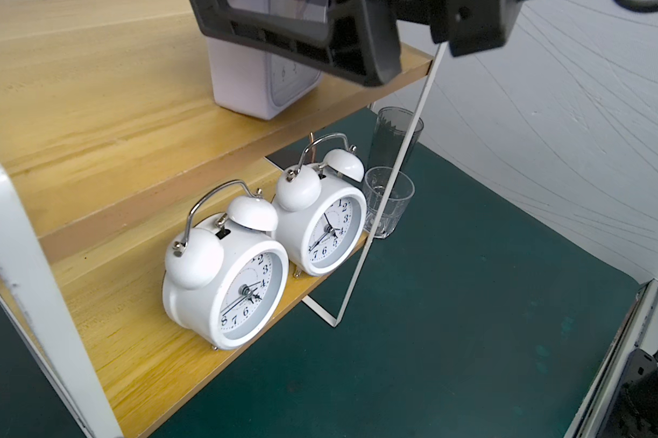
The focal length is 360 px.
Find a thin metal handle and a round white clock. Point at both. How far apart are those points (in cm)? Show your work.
Thin metal handle: pixel (178, 244), depth ≈ 20.5 cm
Round white clock: pixel (225, 277), depth ≈ 21.7 cm
Offset across the image ≈ 3.0 cm
Depth offset = 21.7 − 20.5 = 1.2 cm
Total distance = √(offset across the image² + depth offset²) = √(3.0² + 1.2²) = 3.2 cm
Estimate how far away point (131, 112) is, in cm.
15.5
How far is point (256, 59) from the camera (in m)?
0.153
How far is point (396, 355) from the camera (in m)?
0.485
